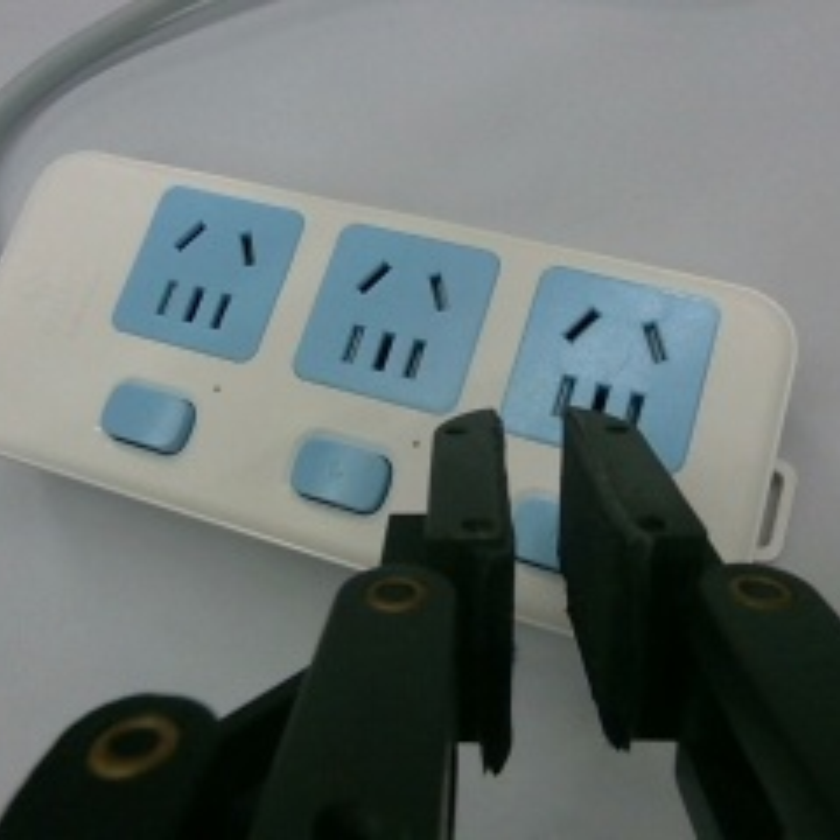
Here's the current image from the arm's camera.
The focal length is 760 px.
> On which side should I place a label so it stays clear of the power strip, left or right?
right
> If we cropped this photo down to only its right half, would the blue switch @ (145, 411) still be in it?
no
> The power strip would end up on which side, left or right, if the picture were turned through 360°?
left
